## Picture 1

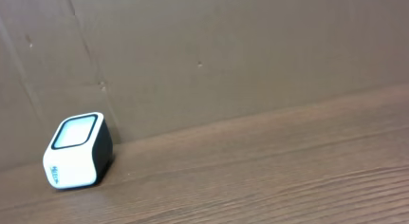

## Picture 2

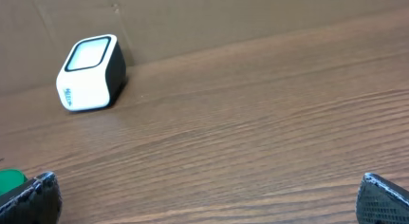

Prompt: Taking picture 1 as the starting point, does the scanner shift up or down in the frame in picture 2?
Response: Up.

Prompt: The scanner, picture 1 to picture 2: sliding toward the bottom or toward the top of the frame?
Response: Toward the top.

